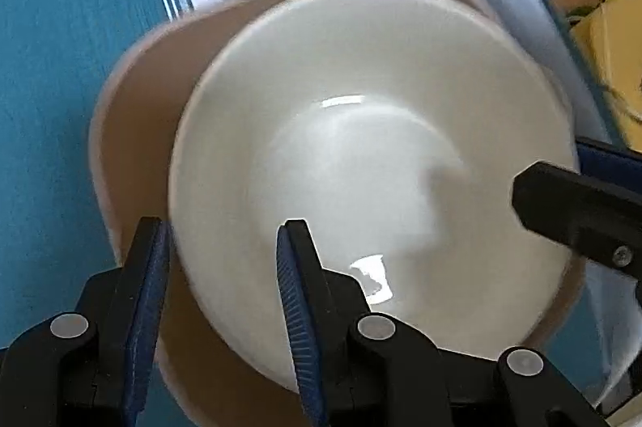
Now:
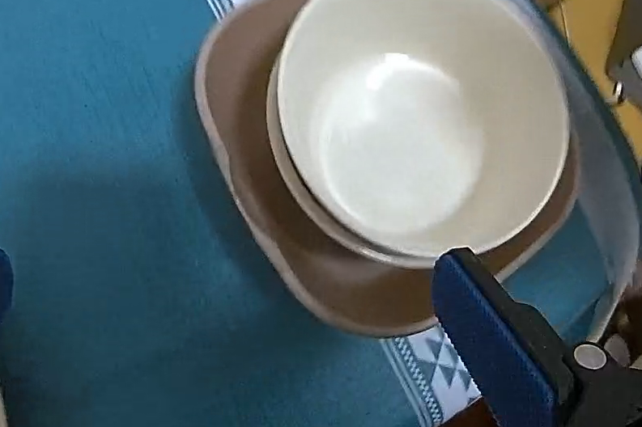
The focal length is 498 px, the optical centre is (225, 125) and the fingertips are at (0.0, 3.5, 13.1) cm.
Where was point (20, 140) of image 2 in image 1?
out of view
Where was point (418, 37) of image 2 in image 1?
[389, 74]
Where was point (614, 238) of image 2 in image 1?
[617, 323]
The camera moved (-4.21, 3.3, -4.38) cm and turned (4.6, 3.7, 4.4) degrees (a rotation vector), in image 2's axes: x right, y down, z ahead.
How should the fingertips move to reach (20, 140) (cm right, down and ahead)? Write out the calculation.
In image 1: out of view, so can't triangulate
Estimated depth: about 25.8 cm
Right of the camera: about -11.3 cm
Down from the camera: about 0.8 cm
From the fingertips = (right, down, depth) - fingertips = (-11.3, 0.8, 25.8) - (0.0, 3.5, 13.1) = (-11.3, -2.7, 12.7) cm
Between the fingers? no
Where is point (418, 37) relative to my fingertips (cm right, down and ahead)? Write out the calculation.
In image 1: (389, 74)
Lens distortion: significant, but it mostly cancels in the depth
Without the rotation = (389, 74) rotated by (-4.6, -3.7, -4.4) degrees = (350, 104)
Shift in x = 350 - 418 = -68 px
Pixels from centre = 350 - 225 = 125 px
Depth = (focal length * move right - pixels from centre * move ahead) / shift = (498 * (-4.21) - 125 * (-4.38)) / (-68) = (-2096.58 - (-547.5)) / (-68) = -1549.08 / (-68) = 22.8 cm
Right of the camera: about 9.4 cm
Down from the camera: about -4.3 cm
From the fingertips = (right, down, depth) - fingertips = (9.4, -4.3, 22.8) - (0.0, 3.5, 13.1) = (9.4, -7.8, 9.7) cm
Between the fingers? no
